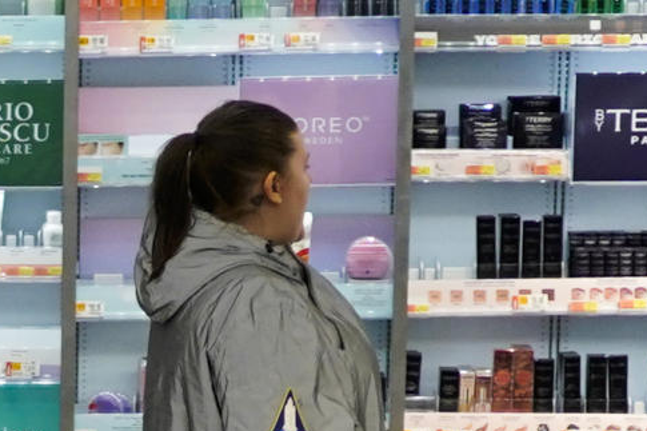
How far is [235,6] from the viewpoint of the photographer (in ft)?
16.1

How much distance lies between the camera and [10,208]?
16.2ft

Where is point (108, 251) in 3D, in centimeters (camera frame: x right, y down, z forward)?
(-64, 11, 472)

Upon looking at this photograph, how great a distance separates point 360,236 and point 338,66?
1.85ft

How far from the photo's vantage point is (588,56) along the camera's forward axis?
4833 millimetres

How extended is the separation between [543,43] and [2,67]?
1.73 m

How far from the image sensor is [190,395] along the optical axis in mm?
2550

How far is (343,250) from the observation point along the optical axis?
184 inches

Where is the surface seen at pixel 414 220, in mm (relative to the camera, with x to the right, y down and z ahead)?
(281, 16, 4876)

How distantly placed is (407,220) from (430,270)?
0.26 m

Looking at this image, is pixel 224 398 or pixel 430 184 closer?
pixel 224 398

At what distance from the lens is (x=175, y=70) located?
491 cm

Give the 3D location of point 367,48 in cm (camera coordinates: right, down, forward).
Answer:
(13, -47, 450)

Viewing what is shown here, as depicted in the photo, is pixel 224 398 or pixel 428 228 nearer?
pixel 224 398

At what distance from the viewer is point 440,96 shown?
15.9 feet

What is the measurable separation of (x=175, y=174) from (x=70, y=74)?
1.85 metres

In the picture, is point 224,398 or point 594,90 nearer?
point 224,398

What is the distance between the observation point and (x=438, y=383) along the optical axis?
4746 millimetres

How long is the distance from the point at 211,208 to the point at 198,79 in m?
2.27

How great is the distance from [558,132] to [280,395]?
7.25 ft

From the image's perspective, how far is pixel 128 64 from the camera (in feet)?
16.1
